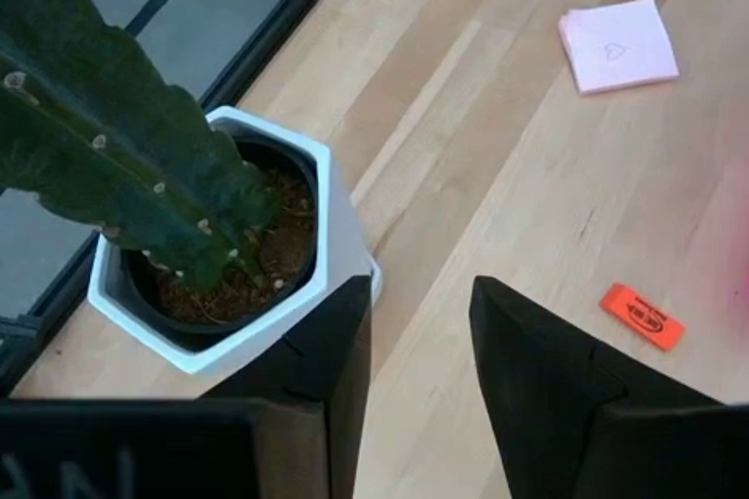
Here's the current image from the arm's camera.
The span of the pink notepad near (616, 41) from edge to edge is 7.9 cm.
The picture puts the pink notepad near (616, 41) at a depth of 41.7 cm.
